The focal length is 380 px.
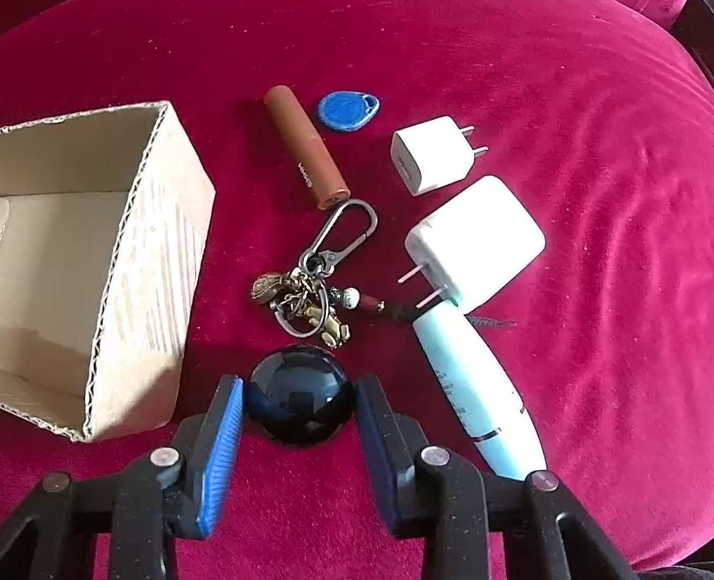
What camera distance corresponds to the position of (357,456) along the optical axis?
149 mm

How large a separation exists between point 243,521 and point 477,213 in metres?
0.170

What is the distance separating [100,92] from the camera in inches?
7.30

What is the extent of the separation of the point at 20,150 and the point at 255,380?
0.528ft

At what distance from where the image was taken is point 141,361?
108 millimetres

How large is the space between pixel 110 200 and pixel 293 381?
14.5 cm

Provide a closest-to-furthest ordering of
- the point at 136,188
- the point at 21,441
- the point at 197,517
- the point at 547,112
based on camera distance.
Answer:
the point at 197,517 → the point at 136,188 → the point at 21,441 → the point at 547,112

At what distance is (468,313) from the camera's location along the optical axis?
0.546 feet

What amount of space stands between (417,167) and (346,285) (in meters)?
0.062

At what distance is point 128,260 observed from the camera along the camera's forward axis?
9.5 cm

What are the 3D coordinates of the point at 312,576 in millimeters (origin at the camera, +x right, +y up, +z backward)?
(-15, -133, -134)

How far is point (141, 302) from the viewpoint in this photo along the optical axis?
0.106 metres

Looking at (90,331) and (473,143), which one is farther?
(473,143)

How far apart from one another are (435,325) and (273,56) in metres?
0.187

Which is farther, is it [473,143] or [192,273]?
[473,143]

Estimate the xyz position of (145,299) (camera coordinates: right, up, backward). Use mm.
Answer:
(-70, -3, -109)

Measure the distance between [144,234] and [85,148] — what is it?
0.070 m

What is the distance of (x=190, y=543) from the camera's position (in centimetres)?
13.3

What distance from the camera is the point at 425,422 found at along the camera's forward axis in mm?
155

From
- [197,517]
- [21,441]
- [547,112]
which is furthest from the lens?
[547,112]

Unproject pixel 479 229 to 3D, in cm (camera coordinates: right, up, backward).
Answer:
(5.2, 2.5, -15.0)

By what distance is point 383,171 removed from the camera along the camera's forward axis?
181 millimetres

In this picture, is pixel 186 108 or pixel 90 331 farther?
pixel 186 108
